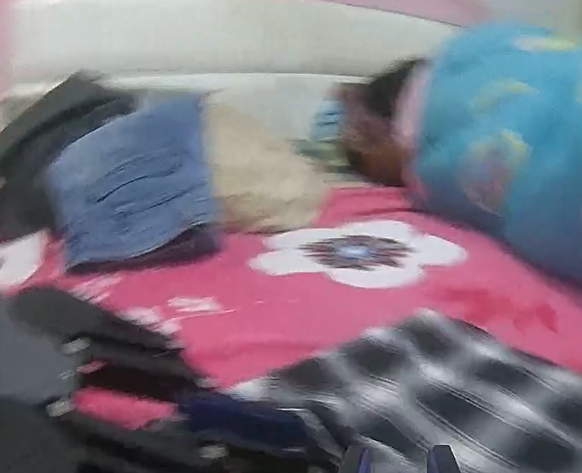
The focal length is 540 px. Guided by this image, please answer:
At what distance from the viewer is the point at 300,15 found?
124.4 centimetres

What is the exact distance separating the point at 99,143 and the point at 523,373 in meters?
0.572

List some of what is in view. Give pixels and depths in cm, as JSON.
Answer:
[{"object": "headboard", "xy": [186, 39], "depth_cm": 111.6}]

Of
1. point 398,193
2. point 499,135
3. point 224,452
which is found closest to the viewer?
point 224,452

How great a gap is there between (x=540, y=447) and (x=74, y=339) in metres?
0.241

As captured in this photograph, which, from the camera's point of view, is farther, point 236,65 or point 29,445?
point 236,65

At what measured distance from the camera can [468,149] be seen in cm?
70.8

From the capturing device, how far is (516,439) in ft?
0.858

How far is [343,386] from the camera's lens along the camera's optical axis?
310mm

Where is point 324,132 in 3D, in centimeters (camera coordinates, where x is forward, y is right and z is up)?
(126.5, 7.3, 24.4)

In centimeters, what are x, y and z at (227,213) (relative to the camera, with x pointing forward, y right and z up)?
(71.1, -8.3, 3.1)

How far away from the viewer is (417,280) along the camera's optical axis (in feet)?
1.814

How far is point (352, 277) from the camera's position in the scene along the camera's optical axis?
1.832ft

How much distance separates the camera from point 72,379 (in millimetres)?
205

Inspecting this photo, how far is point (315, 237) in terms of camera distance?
70.5 cm

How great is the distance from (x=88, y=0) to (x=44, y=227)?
1.868ft

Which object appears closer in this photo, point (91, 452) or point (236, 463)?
point (91, 452)

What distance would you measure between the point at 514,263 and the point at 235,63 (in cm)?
81.5
